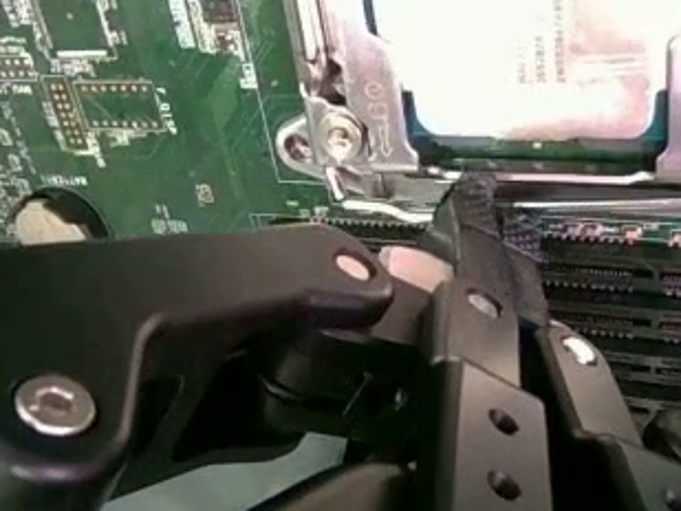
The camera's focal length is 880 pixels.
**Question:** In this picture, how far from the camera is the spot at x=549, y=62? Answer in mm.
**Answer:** 131 mm

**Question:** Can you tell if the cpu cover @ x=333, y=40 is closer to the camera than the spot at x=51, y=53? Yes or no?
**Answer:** Yes

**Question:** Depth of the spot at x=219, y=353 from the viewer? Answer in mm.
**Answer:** 97 mm

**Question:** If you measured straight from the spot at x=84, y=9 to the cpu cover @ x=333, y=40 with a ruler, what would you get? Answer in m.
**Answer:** 0.056 m

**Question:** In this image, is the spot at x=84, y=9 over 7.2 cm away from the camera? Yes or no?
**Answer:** Yes

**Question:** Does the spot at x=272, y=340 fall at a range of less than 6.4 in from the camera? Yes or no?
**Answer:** Yes

